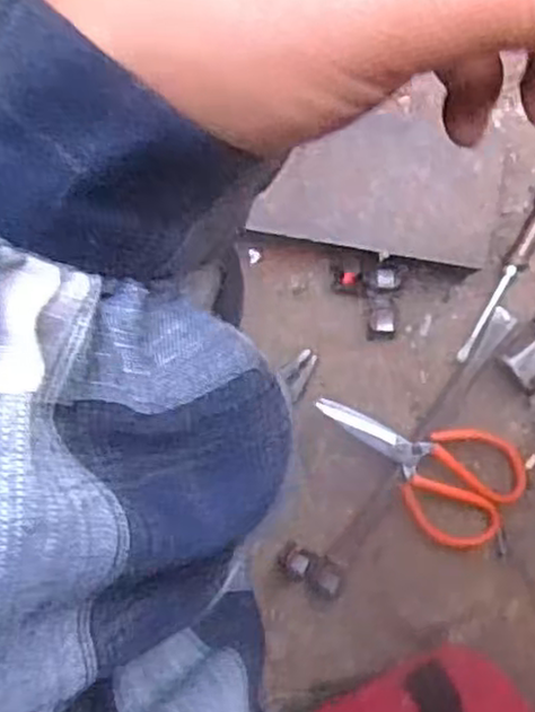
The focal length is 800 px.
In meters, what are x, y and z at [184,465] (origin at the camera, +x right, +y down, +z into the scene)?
(-0.020, 0.027, 0.191)

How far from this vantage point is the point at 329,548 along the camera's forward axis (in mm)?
735

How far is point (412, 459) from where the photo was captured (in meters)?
0.712

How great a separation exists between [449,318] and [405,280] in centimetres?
5.3

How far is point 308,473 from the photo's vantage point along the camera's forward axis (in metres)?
0.752

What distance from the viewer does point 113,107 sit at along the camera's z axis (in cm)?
14.0

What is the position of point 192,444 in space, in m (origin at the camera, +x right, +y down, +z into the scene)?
(-0.018, 0.021, 0.193)

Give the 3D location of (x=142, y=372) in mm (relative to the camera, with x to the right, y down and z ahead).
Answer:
(-28, 4, 177)

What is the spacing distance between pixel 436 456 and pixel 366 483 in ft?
0.226

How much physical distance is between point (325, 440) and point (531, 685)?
0.290 metres

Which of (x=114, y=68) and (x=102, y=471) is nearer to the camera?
(x=114, y=68)

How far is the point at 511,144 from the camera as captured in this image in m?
0.726

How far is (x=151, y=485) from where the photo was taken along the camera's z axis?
185 mm

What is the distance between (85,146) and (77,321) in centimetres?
3.9

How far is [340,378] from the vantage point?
739 mm

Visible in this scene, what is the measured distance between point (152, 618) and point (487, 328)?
566 millimetres

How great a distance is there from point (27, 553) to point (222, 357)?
64 mm

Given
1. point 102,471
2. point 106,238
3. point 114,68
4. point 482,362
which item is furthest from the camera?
point 482,362

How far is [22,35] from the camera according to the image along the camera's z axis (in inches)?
5.41

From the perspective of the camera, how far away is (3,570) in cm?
15.0

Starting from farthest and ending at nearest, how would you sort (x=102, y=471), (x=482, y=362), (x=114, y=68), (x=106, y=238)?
(x=482, y=362) > (x=102, y=471) > (x=106, y=238) > (x=114, y=68)

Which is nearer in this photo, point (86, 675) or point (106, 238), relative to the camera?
point (106, 238)

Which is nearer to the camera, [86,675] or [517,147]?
[86,675]
